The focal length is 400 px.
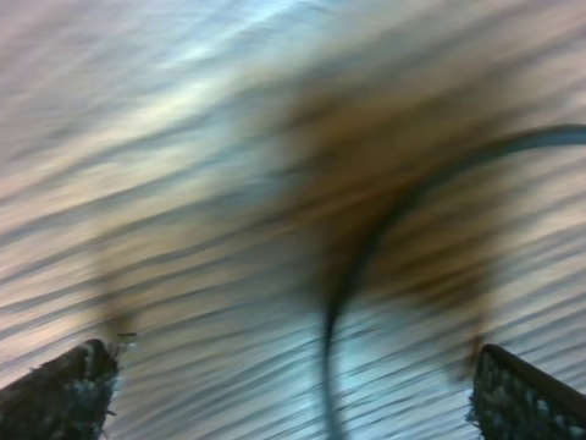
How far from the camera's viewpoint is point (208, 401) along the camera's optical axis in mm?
111

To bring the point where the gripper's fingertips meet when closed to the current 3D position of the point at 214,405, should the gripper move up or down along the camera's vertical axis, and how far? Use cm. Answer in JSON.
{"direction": "down", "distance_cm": 1.8}

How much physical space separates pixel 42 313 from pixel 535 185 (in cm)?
12.8

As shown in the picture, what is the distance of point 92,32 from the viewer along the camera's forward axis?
0.085 meters

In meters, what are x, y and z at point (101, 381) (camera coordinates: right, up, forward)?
(-0.041, -0.035, 0.085)

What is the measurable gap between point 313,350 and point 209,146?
58 millimetres

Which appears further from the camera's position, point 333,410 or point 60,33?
point 333,410

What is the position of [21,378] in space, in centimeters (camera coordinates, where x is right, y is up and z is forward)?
(-7.6, -4.4, 11.1)

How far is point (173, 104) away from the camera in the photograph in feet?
0.290

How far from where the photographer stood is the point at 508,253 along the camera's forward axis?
0.308ft

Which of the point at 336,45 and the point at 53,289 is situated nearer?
the point at 336,45

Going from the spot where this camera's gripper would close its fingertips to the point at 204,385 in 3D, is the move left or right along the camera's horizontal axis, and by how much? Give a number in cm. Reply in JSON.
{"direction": "left", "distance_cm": 2.6}

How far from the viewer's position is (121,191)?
0.095 m

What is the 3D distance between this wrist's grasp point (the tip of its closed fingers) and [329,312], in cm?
1.5

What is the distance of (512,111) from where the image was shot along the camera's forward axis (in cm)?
8.5

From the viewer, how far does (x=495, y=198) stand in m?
0.090

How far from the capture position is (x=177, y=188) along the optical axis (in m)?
0.094

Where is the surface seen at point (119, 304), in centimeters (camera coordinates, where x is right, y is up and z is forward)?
(-4.5, -2.2, 10.4)

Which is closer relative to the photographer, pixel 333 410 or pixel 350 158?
pixel 350 158

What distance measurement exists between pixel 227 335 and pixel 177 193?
0.039m

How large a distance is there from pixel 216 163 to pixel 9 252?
6.0cm

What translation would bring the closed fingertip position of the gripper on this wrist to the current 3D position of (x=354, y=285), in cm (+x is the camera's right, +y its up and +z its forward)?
(1.4, 1.8, 0.3)

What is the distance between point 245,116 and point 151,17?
2.8cm

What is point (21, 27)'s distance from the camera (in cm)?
8.6

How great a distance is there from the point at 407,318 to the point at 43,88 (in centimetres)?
10.2
